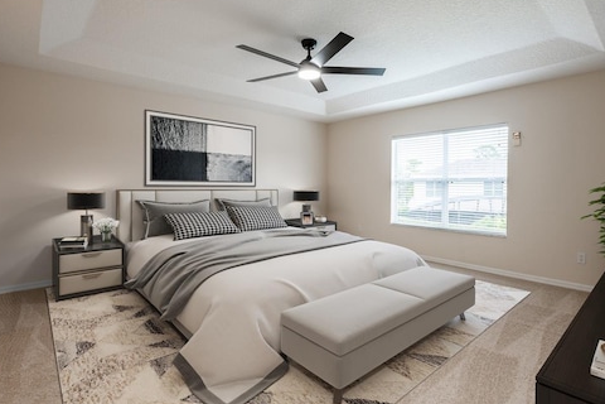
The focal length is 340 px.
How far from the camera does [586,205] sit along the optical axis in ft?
11.6

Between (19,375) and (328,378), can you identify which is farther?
(19,375)

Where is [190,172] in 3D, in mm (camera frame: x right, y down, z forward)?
(-1519, -417, 4760)

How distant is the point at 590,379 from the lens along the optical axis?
1045 millimetres

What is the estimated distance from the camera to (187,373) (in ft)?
6.95

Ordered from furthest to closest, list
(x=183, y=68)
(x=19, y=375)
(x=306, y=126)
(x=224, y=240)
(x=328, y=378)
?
(x=306, y=126), (x=183, y=68), (x=224, y=240), (x=19, y=375), (x=328, y=378)

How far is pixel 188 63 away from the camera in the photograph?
160 inches

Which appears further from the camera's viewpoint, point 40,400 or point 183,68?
point 183,68

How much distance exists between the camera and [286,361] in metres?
2.22

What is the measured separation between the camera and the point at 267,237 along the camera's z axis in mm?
3578

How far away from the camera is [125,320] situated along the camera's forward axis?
3.00 metres

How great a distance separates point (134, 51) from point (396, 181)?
4034 millimetres

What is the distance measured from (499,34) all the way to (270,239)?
9.78 feet

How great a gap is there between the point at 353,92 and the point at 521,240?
125 inches

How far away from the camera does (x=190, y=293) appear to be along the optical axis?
249cm

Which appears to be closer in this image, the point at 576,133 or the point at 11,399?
the point at 11,399

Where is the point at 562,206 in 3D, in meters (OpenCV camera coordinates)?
(3.02, 0.05, 3.71)

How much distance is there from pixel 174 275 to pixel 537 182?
4104mm

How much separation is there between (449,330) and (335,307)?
1189mm

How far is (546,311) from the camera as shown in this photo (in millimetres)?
3053

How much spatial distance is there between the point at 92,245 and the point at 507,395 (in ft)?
12.9

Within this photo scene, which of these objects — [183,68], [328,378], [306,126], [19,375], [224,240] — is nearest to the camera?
[328,378]

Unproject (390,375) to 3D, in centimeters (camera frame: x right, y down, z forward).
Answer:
(56, 108, 212)
